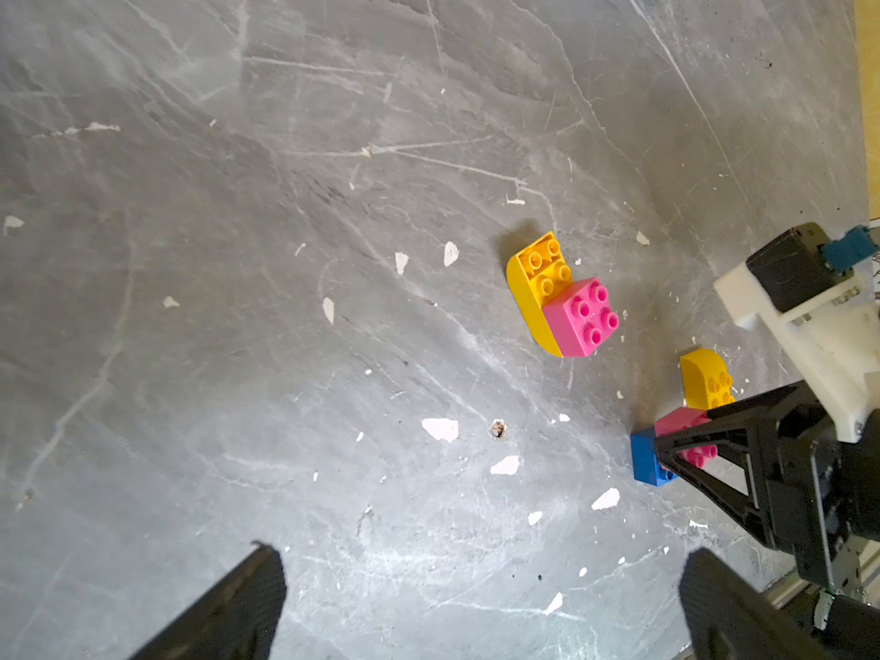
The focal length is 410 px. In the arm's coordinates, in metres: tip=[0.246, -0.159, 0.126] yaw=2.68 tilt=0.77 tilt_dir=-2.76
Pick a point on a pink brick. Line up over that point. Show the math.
Pink brick: at (581, 317)
Going straight down, the gripper lands at: (341, 470)
Gap right in the image ~ 0.112 m
Gap up in the image ~ 0.070 m
Image right, in the arm's axes = (cos(yaw), sin(yaw)) = (cos(2.68), sin(2.68)) = (-0.895, 0.445)
Image up, in the arm's axes = (-sin(yaw), cos(yaw)) = (-0.445, -0.895)
Move = gap right * image right + gap up * image up = 0.112 * (-0.895, 0.445) + 0.070 * (-0.445, -0.895) = (-0.131, -0.013) m
New position = tip + move = (0.246, -0.159) + (-0.131, -0.013) = (0.115, -0.172) m
Distance to move = sqrt((-0.131)**2 + (-0.013)**2) = 0.132 m
Lined up to begin with (within 0.02 m)? 0.132 >= 0.02, so no
